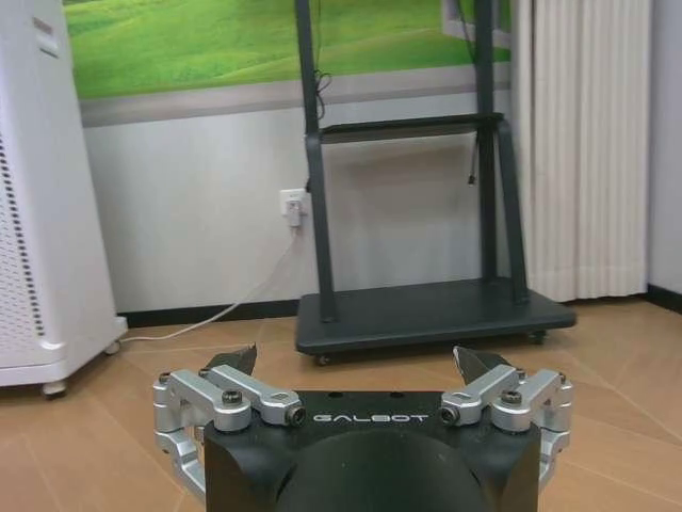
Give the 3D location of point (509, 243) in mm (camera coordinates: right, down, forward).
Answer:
(466, -43, 1110)

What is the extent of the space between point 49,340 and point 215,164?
2.286 ft

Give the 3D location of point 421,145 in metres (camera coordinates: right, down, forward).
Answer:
(0.277, -0.368, 1.342)

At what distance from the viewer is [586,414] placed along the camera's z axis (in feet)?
2.460

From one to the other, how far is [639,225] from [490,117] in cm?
61.0

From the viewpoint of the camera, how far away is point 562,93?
46.24 inches

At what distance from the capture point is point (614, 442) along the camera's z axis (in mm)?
672

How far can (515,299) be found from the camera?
110.9 centimetres

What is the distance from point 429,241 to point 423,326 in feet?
1.511

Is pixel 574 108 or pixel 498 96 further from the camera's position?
pixel 498 96

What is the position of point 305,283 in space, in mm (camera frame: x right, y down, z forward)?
(-104, 81, 1426)

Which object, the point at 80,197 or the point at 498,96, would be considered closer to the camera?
the point at 80,197

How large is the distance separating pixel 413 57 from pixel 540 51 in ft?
1.184

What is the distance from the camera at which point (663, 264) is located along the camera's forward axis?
1.233 m

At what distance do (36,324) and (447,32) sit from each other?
1363mm

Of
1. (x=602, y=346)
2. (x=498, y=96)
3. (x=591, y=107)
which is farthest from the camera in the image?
(x=498, y=96)

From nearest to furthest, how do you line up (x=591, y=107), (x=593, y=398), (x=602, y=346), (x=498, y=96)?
(x=593, y=398) < (x=602, y=346) < (x=591, y=107) < (x=498, y=96)

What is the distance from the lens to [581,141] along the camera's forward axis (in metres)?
1.200

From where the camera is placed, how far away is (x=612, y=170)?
120.8cm

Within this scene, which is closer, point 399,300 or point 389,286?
point 399,300

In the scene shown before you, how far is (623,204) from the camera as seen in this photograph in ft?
4.020

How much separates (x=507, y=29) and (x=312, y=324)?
1076 mm

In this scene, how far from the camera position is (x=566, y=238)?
49.08 inches
